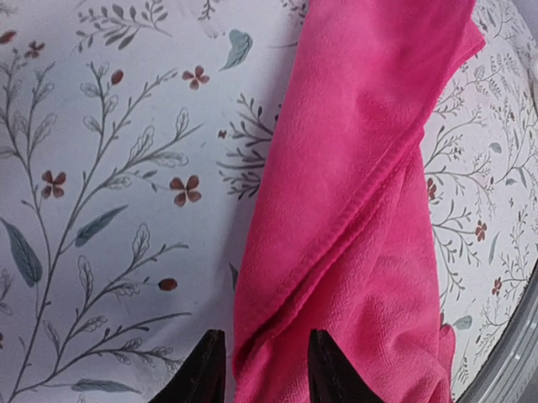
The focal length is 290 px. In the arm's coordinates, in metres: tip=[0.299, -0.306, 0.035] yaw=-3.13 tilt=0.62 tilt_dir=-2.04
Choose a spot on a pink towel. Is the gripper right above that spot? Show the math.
Pink towel: at (339, 260)
Where the gripper would land: (253, 325)
Gap right in the picture ≈ 0.037 m
Gap up in the picture ≈ 0.027 m
Picture right, in the arm's axes = (cos(yaw), sin(yaw)) = (cos(-3.13), sin(-3.13)) = (-1.000, -0.012)
Picture up, in the arm's axes = (-sin(yaw), cos(yaw)) = (0.012, -1.000)
Move = gap right * picture right + gap up * picture up = 0.037 * (-1.000, -0.012) + 0.027 * (0.012, -1.000) = (-0.037, -0.027) m
Target = tip + move = (0.299, -0.306) + (-0.037, -0.027) = (0.262, -0.333) m
Distance to move = sqrt((-0.037)^2 + (-0.027)^2) = 0.046 m
Lined up (within 0.02 m)? 0.046 >= 0.02, so no
